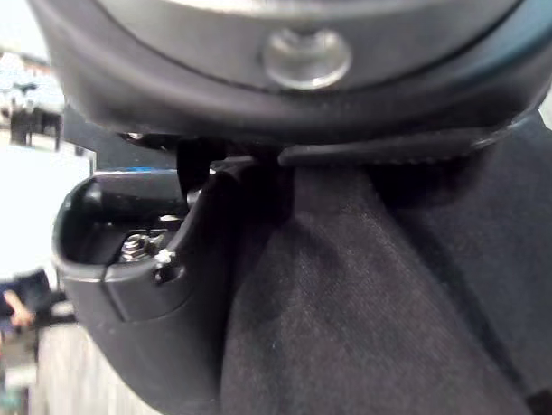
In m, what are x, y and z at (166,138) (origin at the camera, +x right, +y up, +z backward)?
(-0.024, 0.015, -0.062)

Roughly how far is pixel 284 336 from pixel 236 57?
5.5cm

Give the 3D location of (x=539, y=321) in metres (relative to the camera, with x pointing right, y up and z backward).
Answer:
(0.060, -0.026, -0.058)

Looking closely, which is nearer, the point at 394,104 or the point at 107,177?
the point at 394,104

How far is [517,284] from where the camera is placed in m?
0.062

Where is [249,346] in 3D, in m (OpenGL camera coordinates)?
(-0.006, -0.032, -0.063)

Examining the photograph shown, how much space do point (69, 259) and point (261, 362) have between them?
4.9 cm

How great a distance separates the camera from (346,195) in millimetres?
70

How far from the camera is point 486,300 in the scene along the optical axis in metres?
0.061

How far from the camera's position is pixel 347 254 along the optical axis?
64 millimetres

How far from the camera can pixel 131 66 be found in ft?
0.143

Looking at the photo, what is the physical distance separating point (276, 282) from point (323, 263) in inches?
0.50

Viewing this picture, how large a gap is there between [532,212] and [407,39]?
0.065 meters

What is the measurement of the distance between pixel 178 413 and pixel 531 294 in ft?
0.320

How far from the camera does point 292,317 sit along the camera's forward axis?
61 mm

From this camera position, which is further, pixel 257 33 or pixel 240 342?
pixel 240 342

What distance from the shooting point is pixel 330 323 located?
0.190 ft

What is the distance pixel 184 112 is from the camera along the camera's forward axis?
0.047 meters

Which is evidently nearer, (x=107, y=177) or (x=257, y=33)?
(x=257, y=33)

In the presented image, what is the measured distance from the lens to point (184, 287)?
0.201ft

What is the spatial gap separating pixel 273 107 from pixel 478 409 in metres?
0.062
